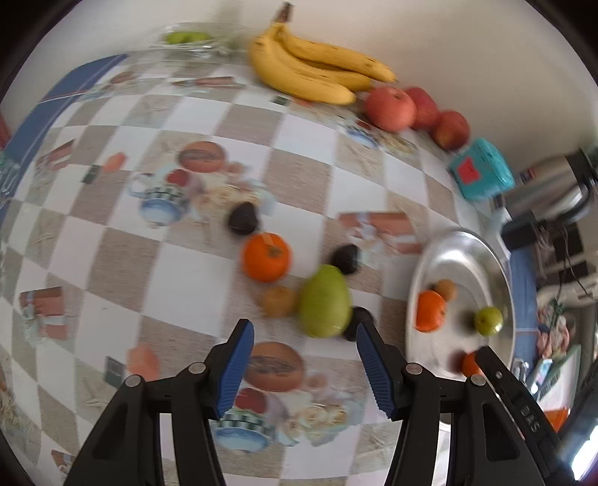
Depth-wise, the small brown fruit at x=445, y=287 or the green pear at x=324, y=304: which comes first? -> green pear
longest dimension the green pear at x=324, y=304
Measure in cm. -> 5.3
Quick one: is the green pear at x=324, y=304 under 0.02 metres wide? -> No
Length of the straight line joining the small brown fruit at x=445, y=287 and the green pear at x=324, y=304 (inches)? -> 5.8
